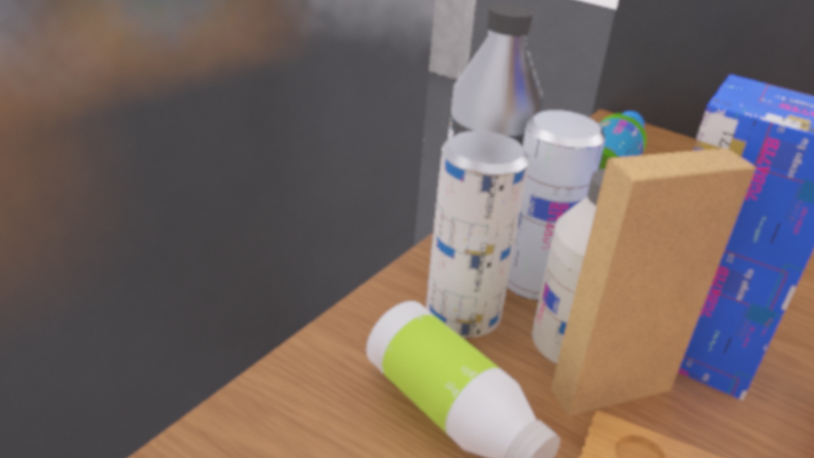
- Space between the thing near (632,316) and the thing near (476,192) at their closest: 2.3 in
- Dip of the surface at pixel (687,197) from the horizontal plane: 90°
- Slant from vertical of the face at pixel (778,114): 89°
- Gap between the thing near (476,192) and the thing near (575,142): 0.8 in
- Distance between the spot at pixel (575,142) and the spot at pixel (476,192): 3.2 in
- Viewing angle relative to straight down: 57°
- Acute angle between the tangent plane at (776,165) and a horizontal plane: 90°
